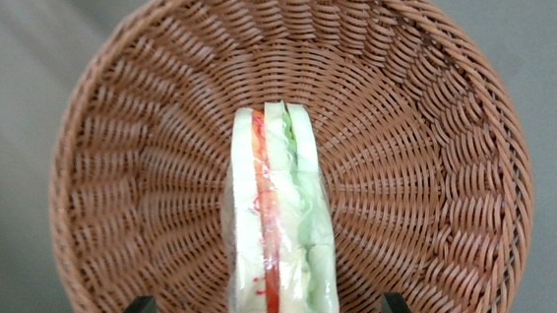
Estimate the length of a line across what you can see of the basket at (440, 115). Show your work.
Real size ~ 29.0 cm
Opposite edges: (52, 173), (531, 173)
Size in pixels = 531 - 52 = 479 px
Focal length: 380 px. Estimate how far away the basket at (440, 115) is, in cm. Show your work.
Distance from the camera = focal length * real size / size in pixels = 380 * 29.0 / 479 = 23.0 cm
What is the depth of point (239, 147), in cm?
22.4
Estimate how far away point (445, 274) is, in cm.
24.5
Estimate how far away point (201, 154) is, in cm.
27.5
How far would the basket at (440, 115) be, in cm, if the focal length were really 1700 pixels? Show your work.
Distance from the camera = focal length * real size / size in pixels = 1700 * 29.0 / 479 = 102.9 cm
